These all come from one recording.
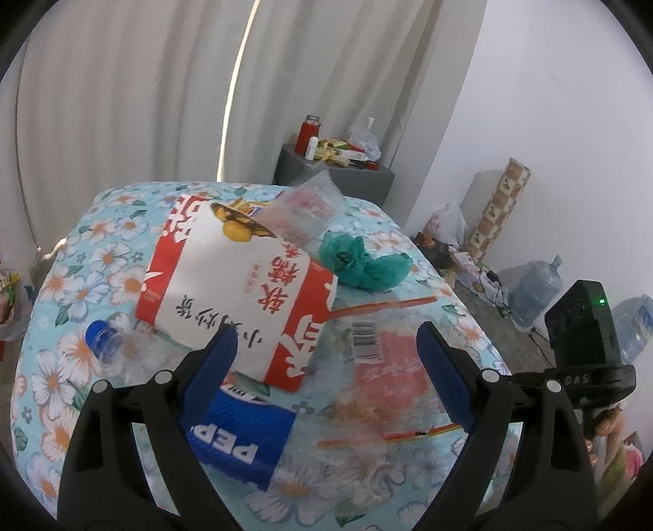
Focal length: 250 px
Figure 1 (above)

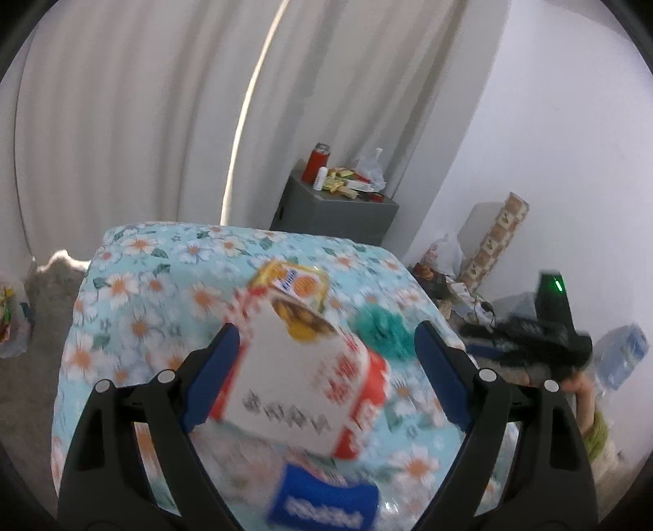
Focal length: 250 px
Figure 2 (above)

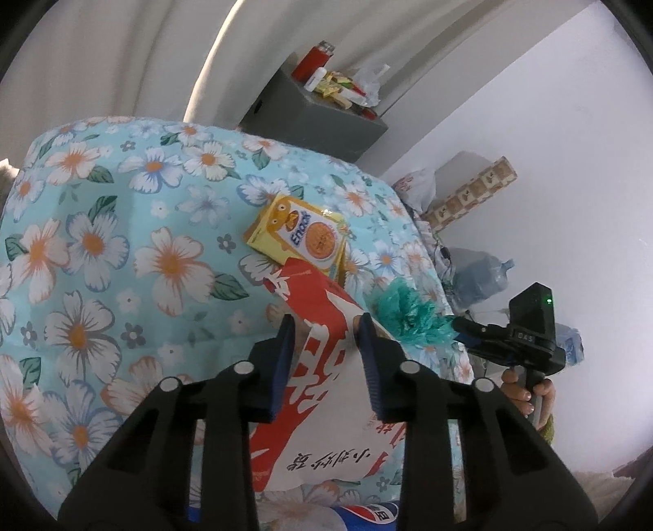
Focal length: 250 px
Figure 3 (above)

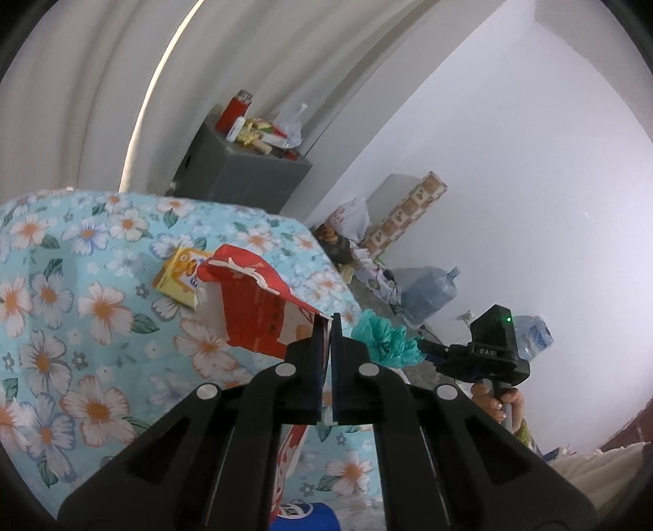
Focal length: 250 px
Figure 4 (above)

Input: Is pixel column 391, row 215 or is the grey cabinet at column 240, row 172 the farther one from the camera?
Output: pixel column 391, row 215
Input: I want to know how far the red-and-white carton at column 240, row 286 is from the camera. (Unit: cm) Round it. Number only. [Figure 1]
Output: 21
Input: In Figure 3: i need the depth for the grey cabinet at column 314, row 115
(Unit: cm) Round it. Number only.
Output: 78
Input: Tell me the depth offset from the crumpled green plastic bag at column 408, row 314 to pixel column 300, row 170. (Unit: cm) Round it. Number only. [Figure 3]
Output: 7
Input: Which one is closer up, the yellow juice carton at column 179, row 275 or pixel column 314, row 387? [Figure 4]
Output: pixel column 314, row 387
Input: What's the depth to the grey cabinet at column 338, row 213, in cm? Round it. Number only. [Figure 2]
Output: 109
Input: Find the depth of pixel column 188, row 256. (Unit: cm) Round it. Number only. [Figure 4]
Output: 28
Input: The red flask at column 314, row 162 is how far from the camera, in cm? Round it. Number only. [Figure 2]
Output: 108
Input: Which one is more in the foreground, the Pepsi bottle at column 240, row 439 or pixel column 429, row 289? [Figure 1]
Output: Pepsi bottle at column 240, row 439
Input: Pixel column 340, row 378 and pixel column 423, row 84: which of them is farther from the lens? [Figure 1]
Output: pixel column 423, row 84
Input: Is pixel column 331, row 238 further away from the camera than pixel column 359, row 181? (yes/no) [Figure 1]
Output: no
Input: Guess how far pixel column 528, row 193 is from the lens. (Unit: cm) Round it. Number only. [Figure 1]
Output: 120
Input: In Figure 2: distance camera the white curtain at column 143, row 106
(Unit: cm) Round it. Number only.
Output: 60
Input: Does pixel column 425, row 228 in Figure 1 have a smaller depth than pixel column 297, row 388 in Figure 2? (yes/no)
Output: no
